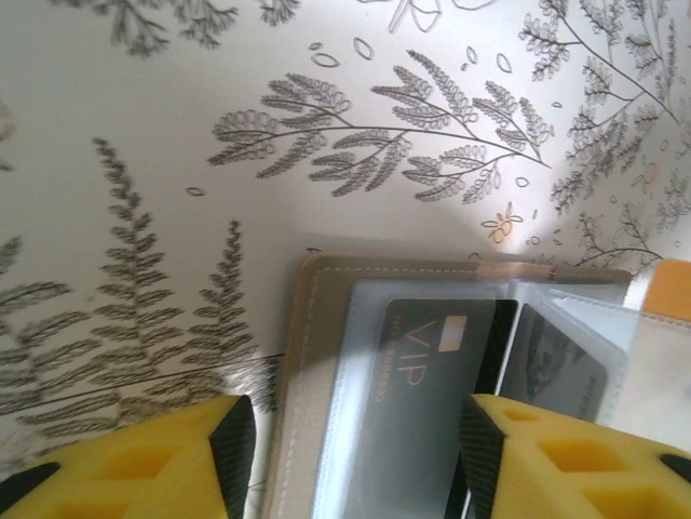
If the wallet at <308, 433> were moved slightly rightward in the frame, would it get farther from the dark card at <421, 400> in the image? No.
Pulling a string tight with the wallet at <308, 433> as the anchor and the dark card at <421, 400> as the far end, which way does it stretch in the image, right or left? Right.
